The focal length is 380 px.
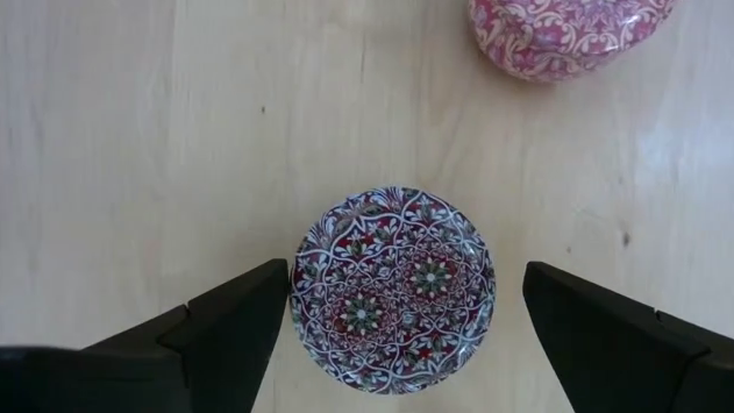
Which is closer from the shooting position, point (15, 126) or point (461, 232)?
point (461, 232)

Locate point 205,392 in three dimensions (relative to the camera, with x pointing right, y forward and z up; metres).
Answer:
(-0.028, 0.065, -0.033)

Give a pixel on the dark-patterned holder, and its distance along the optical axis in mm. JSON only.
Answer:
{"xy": [392, 292], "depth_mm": 106}

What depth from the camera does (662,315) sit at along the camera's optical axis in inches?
2.83

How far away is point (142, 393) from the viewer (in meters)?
0.050

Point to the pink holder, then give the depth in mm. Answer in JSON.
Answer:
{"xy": [564, 34], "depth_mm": 115}

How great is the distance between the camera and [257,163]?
0.146 meters

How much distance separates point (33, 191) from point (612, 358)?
19.0 cm

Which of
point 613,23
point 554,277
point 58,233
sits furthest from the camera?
point 58,233

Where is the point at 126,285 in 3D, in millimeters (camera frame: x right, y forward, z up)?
(-91, 142, -30)

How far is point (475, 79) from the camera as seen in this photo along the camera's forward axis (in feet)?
0.494

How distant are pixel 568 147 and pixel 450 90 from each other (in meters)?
0.053

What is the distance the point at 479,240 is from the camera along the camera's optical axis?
106 mm

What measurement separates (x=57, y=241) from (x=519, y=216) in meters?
0.178

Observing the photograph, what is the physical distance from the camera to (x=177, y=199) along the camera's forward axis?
0.144 meters

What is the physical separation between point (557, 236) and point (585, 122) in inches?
1.89

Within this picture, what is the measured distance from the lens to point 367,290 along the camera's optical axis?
10.6 cm

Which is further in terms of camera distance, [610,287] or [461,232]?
[610,287]

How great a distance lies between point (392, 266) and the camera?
0.345ft
